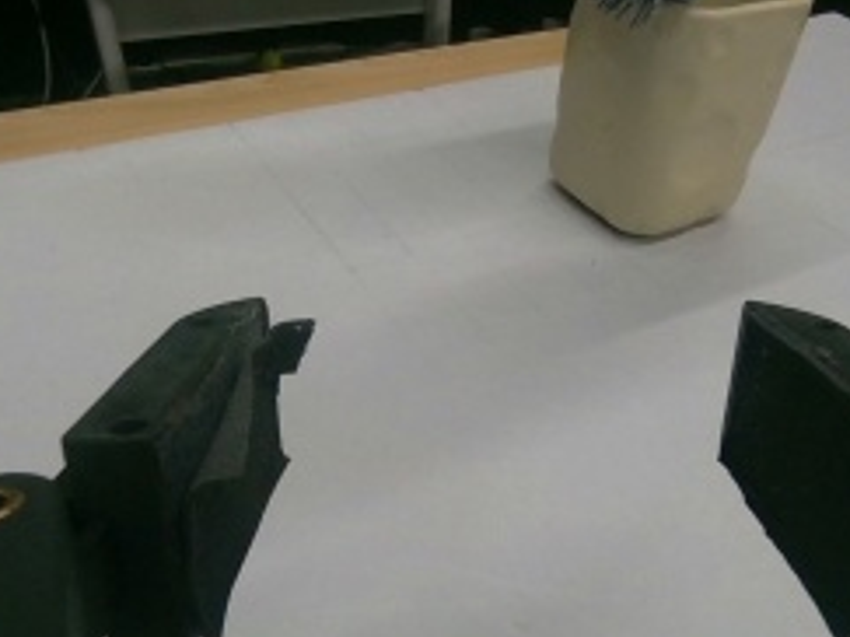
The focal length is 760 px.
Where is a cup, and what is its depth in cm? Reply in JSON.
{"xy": [676, 96], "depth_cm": 31.4}
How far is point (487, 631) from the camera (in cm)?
22.1
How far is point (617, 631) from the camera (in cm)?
22.5
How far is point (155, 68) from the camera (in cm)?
192.5
